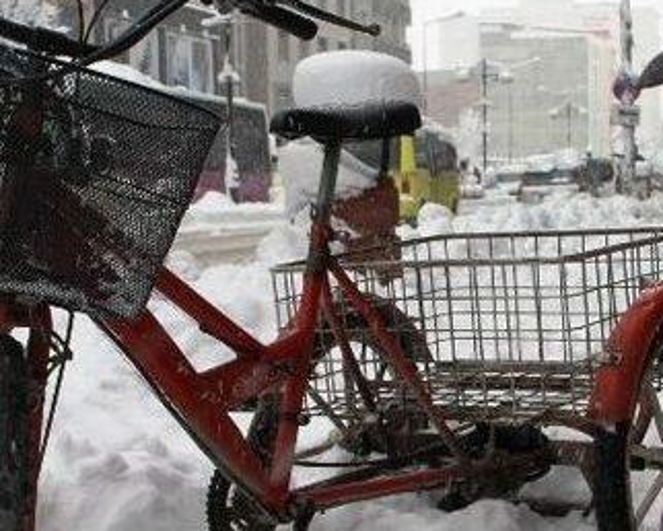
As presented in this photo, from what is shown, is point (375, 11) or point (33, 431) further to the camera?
point (375, 11)

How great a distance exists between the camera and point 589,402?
10.1ft

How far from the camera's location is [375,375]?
11.0 ft

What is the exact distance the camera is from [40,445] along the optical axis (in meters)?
2.23

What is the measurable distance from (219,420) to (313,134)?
70 cm

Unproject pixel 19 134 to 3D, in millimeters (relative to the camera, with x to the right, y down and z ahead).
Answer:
(-477, -200, 2041)

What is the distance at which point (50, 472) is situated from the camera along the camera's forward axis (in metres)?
3.32

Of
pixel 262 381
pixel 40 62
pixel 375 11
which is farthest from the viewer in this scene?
pixel 375 11

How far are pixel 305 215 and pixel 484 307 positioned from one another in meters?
2.90

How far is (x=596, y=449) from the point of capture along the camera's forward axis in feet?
10.0

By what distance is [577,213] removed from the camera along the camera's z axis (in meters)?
19.2

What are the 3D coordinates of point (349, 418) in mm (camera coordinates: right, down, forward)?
(43, 378, 3317)

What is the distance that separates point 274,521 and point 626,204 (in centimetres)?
2193

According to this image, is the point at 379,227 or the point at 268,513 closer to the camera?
the point at 268,513

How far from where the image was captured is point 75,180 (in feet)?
6.87

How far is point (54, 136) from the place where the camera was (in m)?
2.07

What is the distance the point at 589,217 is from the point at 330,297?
15.5 m

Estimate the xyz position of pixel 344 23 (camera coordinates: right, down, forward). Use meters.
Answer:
(0.03, -0.49, 2.77)

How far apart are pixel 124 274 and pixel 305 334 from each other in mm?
795

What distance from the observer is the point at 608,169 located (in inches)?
2201

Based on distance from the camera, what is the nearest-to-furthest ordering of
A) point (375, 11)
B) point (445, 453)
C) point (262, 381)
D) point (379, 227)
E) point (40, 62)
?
point (40, 62), point (262, 381), point (445, 453), point (379, 227), point (375, 11)

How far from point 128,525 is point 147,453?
557mm

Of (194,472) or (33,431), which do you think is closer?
(33,431)
